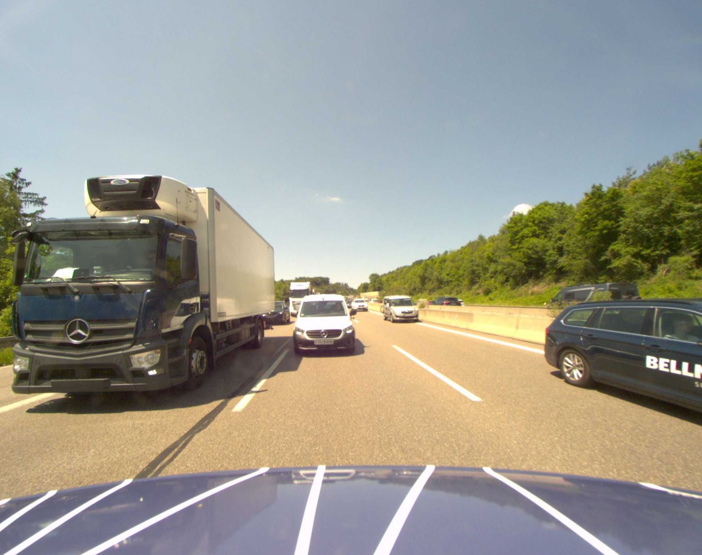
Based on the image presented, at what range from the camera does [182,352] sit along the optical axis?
4.89 m

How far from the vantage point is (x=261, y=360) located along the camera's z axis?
29.2 ft

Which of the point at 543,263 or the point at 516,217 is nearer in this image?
the point at 543,263

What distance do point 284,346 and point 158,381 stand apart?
7449 millimetres

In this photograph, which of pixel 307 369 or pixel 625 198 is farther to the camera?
pixel 625 198

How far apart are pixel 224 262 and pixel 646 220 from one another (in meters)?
51.2

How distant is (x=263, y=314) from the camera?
11.1 m

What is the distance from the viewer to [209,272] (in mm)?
6302

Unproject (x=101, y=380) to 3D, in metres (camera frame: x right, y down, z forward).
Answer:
(-3.61, 1.48, 4.21)

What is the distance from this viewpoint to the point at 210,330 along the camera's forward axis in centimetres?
617

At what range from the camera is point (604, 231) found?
48.2 meters

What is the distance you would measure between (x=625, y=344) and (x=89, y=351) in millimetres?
7727

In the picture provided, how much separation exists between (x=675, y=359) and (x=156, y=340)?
664 cm

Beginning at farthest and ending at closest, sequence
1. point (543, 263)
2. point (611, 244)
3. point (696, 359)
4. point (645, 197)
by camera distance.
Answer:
point (543, 263)
point (611, 244)
point (645, 197)
point (696, 359)

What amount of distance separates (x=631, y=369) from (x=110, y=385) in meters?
7.18

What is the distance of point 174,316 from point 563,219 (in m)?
65.2

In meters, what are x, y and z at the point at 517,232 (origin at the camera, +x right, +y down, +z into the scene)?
(32.28, -8.46, 68.32)

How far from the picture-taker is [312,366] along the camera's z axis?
811cm

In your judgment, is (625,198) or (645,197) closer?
(645,197)

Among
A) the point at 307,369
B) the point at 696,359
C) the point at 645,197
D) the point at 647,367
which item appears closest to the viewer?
the point at 696,359

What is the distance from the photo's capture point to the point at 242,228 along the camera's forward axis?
8.88 m

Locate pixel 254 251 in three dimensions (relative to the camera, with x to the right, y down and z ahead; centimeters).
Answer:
(-316, -80, 1018)

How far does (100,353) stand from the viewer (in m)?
4.22
